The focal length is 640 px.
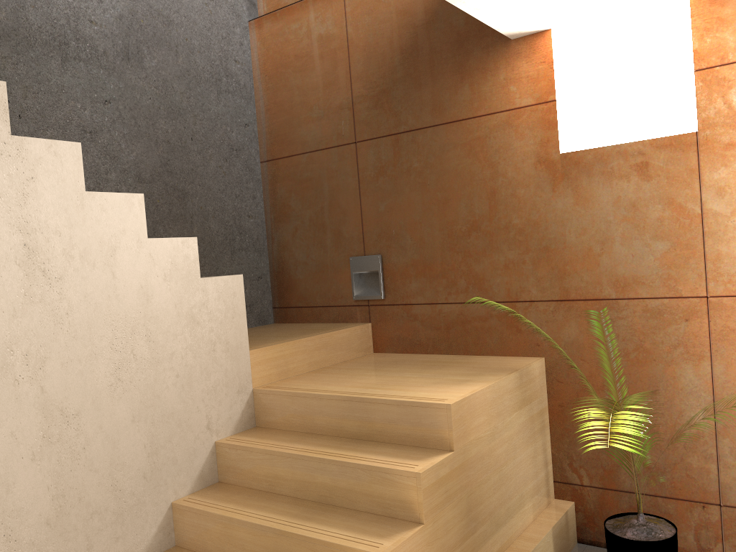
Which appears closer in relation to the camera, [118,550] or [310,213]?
[118,550]

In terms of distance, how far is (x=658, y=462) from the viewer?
9.60 feet

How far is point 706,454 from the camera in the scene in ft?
9.21

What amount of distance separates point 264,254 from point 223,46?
1.34 meters

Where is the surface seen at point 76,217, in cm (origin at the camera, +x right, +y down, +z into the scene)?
(-107, -21, 233)

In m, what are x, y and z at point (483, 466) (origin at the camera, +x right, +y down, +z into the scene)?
(0.47, 0.77, 2.59)

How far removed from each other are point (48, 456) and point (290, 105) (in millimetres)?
2590

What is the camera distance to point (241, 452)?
2.71 meters

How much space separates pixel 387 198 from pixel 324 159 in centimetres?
53

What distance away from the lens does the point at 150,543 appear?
2.51 meters

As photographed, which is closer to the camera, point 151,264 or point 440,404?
point 440,404

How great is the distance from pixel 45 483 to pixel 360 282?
2.09 m

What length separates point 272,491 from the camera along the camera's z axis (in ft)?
8.58

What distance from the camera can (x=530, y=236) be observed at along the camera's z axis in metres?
3.20

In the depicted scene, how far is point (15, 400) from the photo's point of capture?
212 cm

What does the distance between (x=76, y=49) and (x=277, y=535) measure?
255cm

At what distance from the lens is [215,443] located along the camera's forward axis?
280 cm

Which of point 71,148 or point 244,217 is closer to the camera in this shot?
point 71,148

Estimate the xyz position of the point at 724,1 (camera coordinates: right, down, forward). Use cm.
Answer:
(148, -114, 265)

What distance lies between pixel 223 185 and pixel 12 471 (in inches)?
88.0

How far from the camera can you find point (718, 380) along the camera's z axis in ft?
9.06

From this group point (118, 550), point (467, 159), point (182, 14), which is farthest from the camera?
point (182, 14)

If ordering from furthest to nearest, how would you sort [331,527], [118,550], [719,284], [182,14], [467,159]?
1. [182,14]
2. [467,159]
3. [719,284]
4. [118,550]
5. [331,527]
